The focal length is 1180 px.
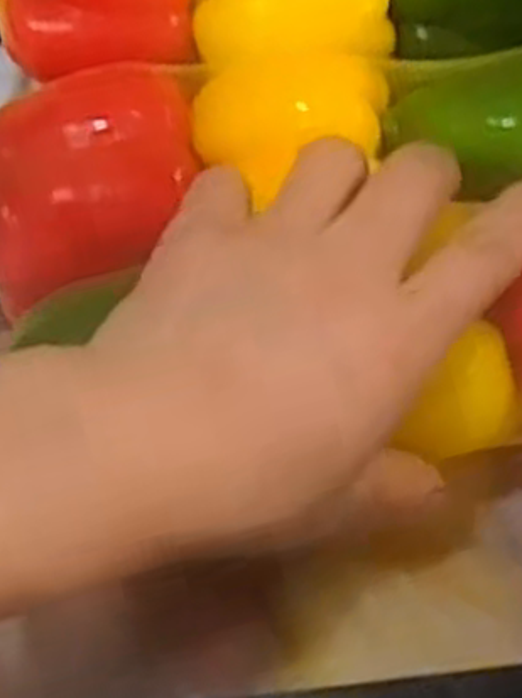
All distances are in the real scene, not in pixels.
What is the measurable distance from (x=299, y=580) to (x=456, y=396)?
0.093 meters

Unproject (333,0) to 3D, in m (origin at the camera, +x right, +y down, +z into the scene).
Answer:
(0.029, -0.136, 0.458)

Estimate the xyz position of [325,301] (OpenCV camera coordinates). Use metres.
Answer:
(0.017, -0.013, 0.310)

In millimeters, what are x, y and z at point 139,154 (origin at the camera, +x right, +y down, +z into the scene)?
(-43, -70, 422)

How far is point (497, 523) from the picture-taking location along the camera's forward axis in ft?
1.326

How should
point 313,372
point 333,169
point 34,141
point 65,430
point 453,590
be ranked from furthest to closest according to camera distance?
point 34,141, point 453,590, point 333,169, point 313,372, point 65,430

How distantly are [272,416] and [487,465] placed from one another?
6.00 inches

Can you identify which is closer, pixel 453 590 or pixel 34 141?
pixel 453 590

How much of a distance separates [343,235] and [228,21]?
166 mm

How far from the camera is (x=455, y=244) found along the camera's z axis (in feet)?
1.079

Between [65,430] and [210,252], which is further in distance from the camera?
[210,252]

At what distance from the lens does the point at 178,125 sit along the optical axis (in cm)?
42.5

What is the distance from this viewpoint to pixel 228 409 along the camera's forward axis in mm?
284

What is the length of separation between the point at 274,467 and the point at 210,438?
19 mm

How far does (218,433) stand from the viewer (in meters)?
0.282

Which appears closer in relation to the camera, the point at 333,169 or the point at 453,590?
the point at 333,169

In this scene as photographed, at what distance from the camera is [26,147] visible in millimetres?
425

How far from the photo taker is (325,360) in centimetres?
30.1

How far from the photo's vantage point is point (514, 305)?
1.151ft

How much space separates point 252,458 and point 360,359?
0.042 m

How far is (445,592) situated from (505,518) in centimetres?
4.7

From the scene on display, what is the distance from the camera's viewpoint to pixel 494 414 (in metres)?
0.363

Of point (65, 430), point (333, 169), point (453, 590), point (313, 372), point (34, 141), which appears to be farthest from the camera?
point (34, 141)
